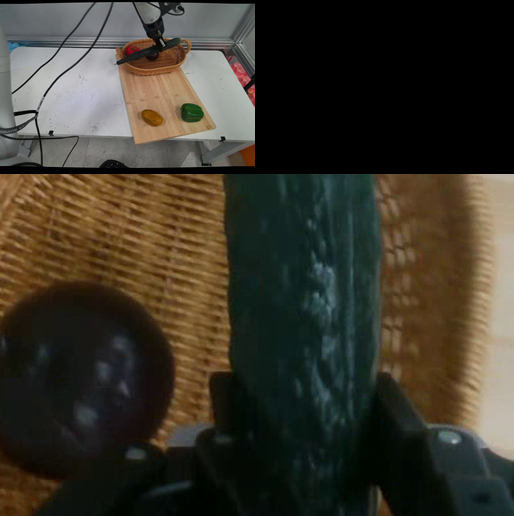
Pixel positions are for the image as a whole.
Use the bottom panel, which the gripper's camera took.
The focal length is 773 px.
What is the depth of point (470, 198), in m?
0.288
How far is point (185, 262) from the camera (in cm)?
36.6
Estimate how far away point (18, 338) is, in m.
0.301
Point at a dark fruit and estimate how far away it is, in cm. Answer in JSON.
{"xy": [77, 376], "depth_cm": 29.2}
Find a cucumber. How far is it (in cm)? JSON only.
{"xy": [305, 250], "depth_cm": 15.2}
